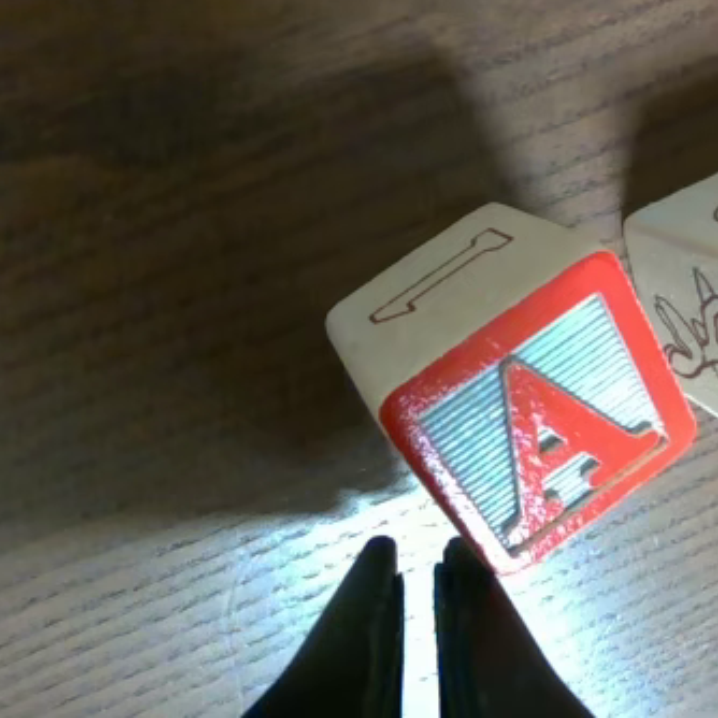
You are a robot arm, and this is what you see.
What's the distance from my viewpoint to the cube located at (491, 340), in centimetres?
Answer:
~6.9 centimetres
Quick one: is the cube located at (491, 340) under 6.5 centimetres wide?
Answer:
Yes
